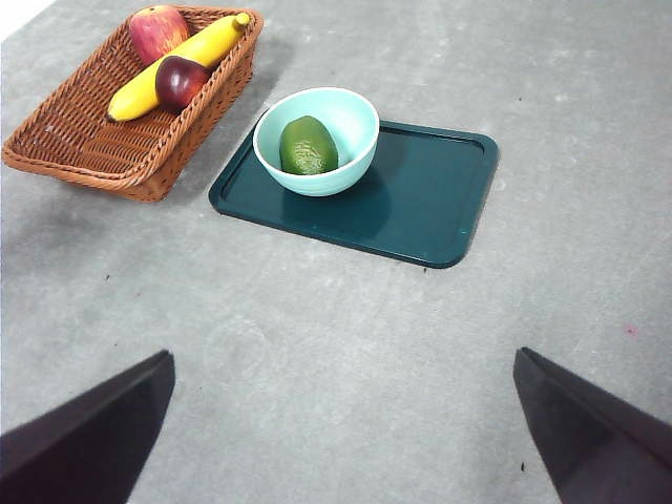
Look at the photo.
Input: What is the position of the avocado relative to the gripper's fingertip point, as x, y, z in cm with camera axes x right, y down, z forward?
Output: [-3.7, -13.0, 32.9]
